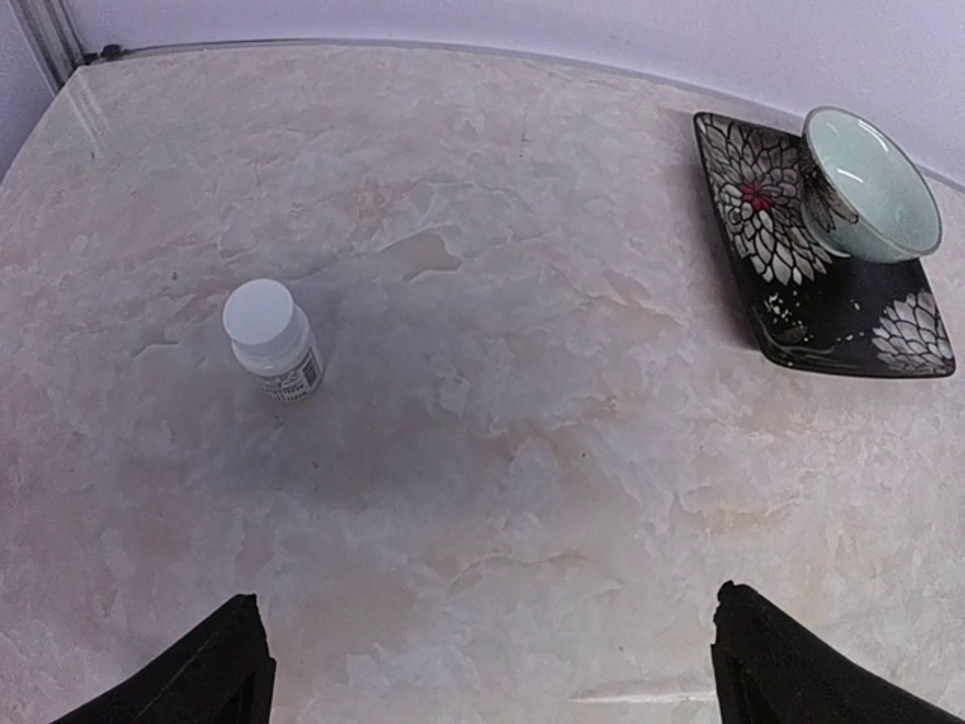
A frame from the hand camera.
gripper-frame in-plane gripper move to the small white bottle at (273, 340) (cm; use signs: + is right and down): -7.8, -1.3
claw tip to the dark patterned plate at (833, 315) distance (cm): 30.1
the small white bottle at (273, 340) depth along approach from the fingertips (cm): 10.8
